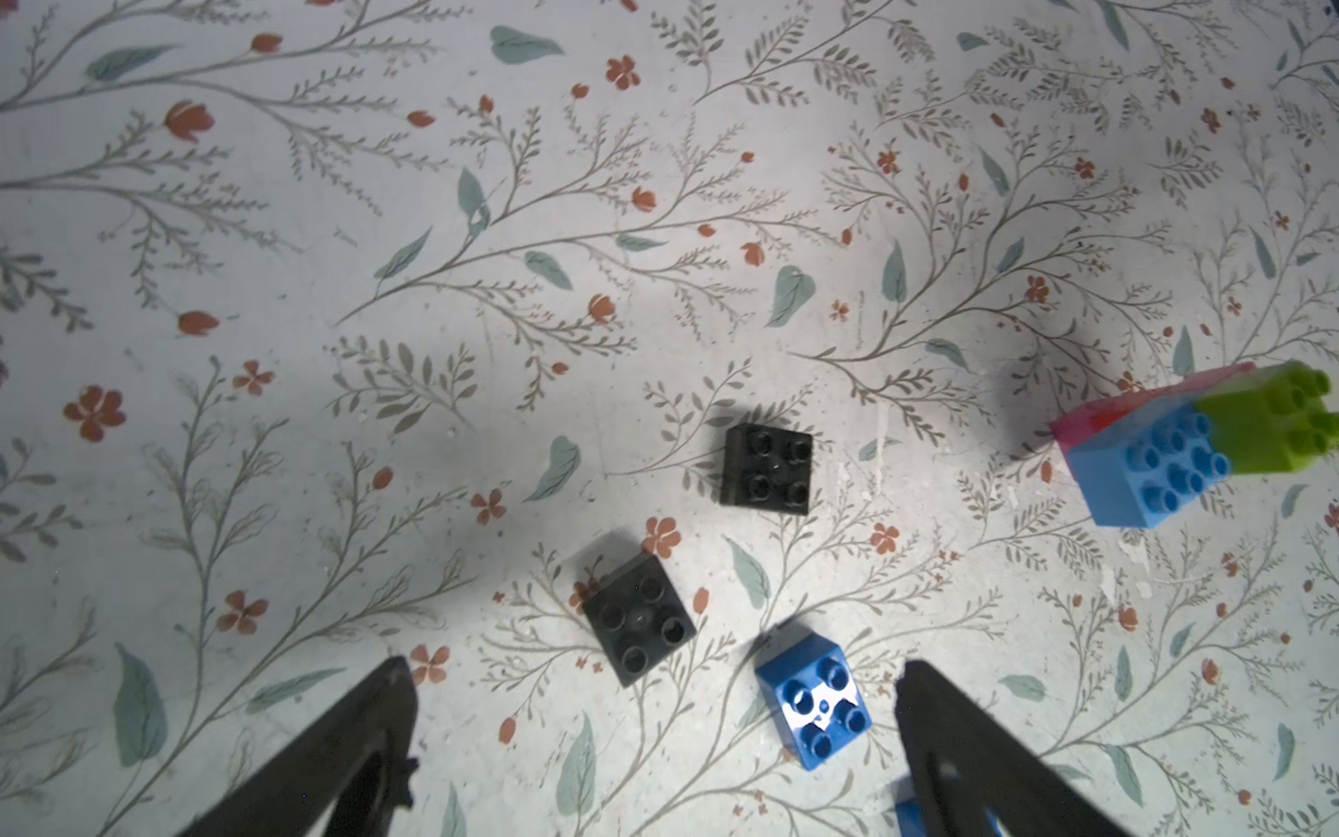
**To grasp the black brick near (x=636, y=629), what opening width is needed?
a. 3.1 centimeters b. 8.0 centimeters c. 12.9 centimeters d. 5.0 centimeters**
a

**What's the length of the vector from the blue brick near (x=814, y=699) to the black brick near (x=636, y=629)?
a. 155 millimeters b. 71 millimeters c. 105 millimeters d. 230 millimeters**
b

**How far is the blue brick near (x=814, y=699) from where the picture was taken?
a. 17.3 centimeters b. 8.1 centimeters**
a

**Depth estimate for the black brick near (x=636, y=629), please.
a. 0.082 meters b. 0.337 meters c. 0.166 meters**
c

